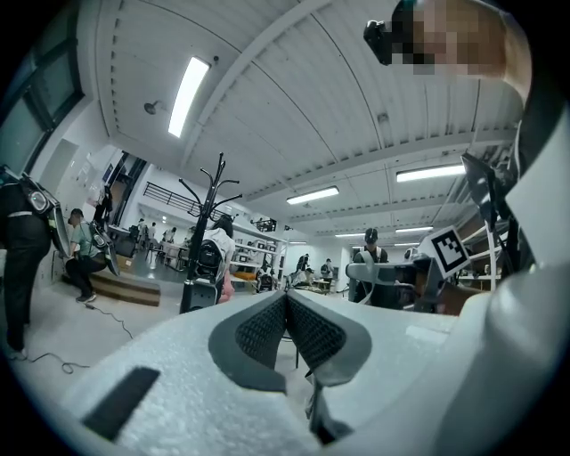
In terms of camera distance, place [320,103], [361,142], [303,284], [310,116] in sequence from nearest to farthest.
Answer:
1. [320,103]
2. [310,116]
3. [361,142]
4. [303,284]

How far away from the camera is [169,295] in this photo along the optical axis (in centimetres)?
216.9

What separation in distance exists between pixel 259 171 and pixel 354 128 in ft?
6.198

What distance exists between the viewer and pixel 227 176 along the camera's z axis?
115.52 inches

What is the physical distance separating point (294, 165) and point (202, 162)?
1.937m

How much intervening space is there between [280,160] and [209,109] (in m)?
1.384

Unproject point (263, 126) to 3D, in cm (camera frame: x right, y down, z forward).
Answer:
(-31.3, -137.3, 162.8)

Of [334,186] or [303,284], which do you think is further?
[303,284]

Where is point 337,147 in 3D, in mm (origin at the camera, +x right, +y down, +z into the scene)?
(782, -1176, 1805)

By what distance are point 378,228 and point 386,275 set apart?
543.6 cm

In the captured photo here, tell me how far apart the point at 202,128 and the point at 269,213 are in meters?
3.228

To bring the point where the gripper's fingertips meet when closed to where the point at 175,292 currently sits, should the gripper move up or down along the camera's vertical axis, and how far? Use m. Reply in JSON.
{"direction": "down", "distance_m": 1.516}

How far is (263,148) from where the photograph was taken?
6.651 feet

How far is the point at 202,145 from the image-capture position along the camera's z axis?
198.7cm

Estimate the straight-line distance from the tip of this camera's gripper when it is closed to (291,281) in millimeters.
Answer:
4681

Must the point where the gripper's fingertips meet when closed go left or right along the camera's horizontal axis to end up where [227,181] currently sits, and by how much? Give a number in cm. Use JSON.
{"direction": "left", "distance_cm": 40.4}

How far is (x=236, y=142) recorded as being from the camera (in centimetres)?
193.8

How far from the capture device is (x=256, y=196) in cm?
348.7

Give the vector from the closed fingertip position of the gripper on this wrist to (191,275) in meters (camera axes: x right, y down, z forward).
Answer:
(-0.513, 0.223, 0.505)

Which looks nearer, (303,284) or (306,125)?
(306,125)

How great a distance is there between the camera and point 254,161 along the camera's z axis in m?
2.366

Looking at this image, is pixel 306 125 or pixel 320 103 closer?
pixel 320 103

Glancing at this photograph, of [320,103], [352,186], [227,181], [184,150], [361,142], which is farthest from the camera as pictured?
[352,186]

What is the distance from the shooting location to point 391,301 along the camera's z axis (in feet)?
0.526

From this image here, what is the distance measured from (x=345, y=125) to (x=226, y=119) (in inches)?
63.45

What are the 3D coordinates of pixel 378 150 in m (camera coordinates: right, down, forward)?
(1.419, -1.136, 1.646)

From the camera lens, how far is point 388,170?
1.949m
